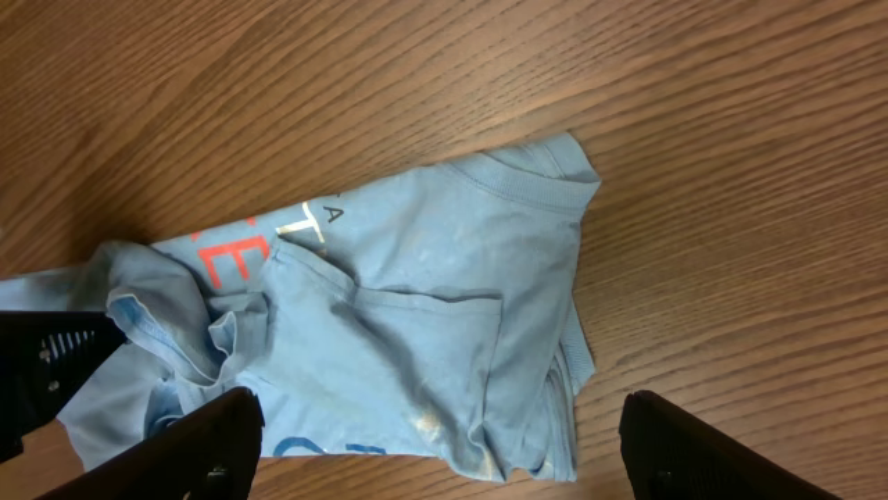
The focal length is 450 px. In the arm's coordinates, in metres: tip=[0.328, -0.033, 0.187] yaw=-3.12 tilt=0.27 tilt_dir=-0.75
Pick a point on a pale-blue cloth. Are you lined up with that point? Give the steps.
Pale-blue cloth: pixel (371, 303)
Going straight down, the gripper lands at: (500, 236)
Error right in the image ≈ -0.083 m
Error up in the image ≈ -0.050 m
Image right, in the arm's axes = (cos(yaw), sin(yaw)) = (cos(-3.12), sin(-3.12)) = (-1.000, -0.022)
Image up, in the arm's axes = (-sin(yaw), cos(yaw)) = (0.022, -1.000)
Move = error right * image right + error up * image up = -0.083 * (-1.000, -0.022) + (-0.050) * (0.022, -1.000) = (0.082, 0.052) m
Target = tip + move = (0.328, -0.033) + (0.082, 0.052) = (0.410, 0.019) m
Distance to move = sqrt(0.082^2 + 0.052^2) = 0.097 m
Lined up (within 0.02 m)? 0.097 >= 0.02, so no
